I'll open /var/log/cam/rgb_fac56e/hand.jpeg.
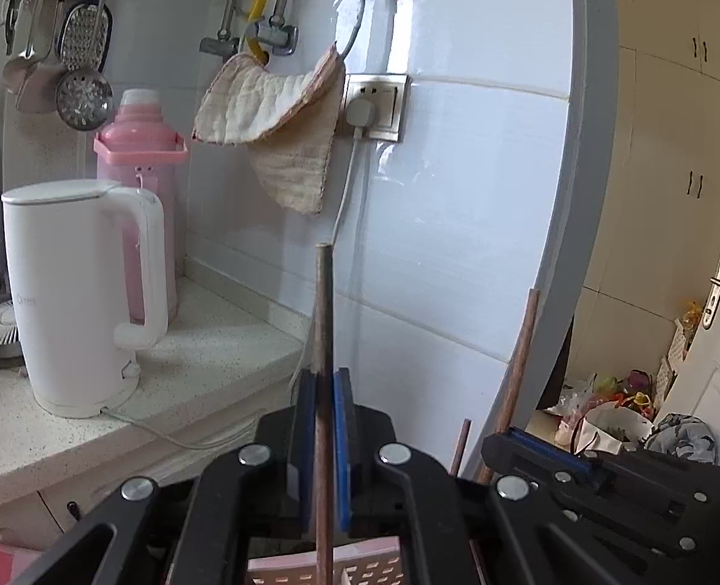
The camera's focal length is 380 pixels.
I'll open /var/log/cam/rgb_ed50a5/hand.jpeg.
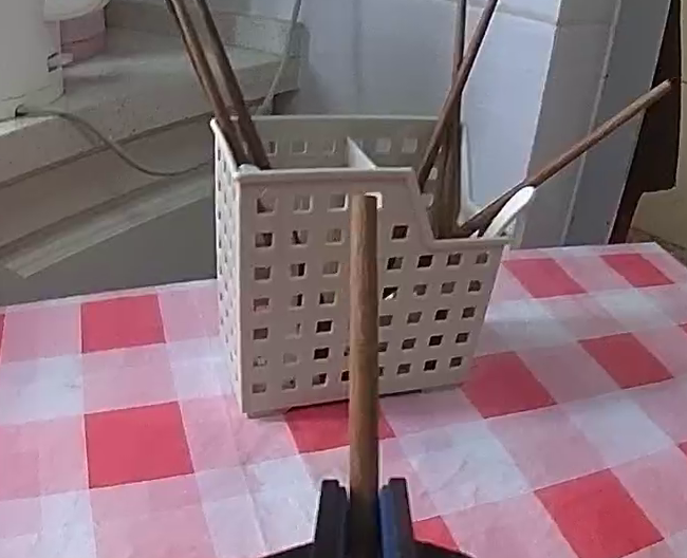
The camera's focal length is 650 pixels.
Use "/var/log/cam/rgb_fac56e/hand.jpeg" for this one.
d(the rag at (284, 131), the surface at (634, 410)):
191.1cm
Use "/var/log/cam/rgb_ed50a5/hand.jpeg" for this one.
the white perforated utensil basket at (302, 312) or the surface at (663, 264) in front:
the white perforated utensil basket at (302, 312)
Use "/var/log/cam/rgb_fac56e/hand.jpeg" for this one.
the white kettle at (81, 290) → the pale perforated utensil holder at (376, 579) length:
37.3cm
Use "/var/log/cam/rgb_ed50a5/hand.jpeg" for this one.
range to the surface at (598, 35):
64.6cm
